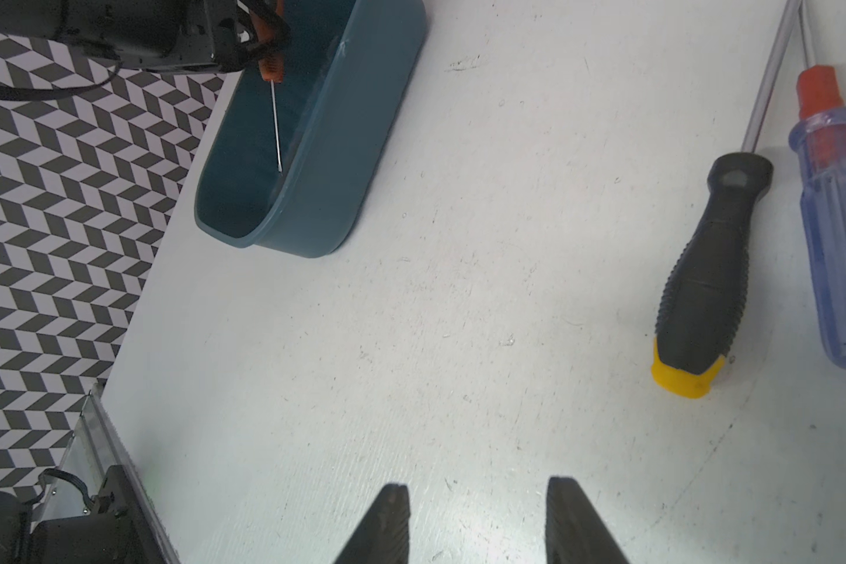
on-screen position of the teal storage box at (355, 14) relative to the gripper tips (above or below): above
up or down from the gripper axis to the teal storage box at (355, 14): up
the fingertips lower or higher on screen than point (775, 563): higher
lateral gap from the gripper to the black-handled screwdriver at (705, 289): right: 8.3 centimeters
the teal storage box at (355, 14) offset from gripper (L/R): left: 6.7 centimeters
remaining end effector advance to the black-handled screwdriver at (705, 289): 5.7 centimeters
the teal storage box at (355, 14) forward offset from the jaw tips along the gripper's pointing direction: 23.4 centimeters
